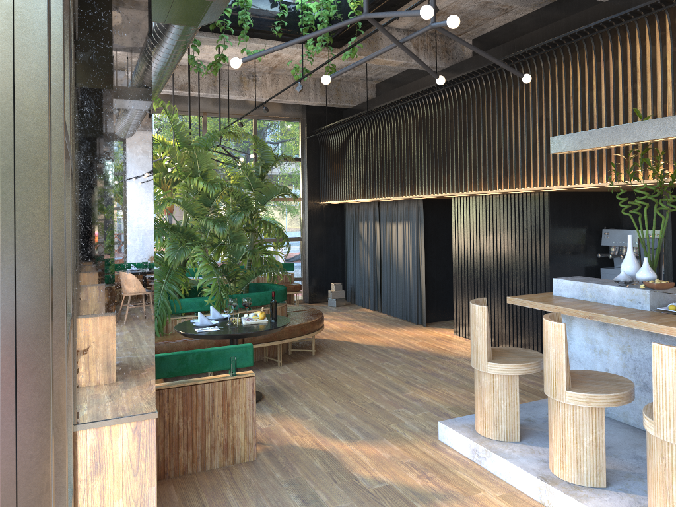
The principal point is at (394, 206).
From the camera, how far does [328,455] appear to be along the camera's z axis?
4.39 m

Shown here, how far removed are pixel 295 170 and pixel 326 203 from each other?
94cm

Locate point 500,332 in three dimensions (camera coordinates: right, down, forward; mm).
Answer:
(1398, 1643, 7655)

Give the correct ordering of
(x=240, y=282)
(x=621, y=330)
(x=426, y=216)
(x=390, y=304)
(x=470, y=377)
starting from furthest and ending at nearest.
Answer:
(x=390, y=304)
(x=426, y=216)
(x=240, y=282)
(x=470, y=377)
(x=621, y=330)

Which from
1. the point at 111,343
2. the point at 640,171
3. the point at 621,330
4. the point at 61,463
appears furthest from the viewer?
the point at 640,171

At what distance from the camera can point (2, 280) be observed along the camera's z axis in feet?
3.11

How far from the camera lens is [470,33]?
8662 millimetres

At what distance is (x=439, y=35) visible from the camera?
869 cm

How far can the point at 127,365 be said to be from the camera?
3.02 meters

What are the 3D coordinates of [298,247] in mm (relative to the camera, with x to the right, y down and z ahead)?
(-1966, 834, 12031)

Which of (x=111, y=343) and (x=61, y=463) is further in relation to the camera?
(x=111, y=343)

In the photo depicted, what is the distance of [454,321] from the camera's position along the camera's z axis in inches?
339

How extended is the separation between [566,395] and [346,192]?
7704 millimetres

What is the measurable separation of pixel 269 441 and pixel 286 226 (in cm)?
749

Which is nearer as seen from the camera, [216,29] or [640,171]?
[640,171]

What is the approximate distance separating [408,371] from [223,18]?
4635mm

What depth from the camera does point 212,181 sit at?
726 centimetres

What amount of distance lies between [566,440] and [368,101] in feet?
27.9

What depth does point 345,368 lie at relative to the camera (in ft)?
22.4

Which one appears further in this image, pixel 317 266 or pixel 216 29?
pixel 317 266

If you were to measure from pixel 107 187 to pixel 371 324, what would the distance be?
22.8 feet

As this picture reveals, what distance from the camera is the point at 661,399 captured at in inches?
116

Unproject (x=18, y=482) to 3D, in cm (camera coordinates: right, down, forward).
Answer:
(-71, 52, 111)
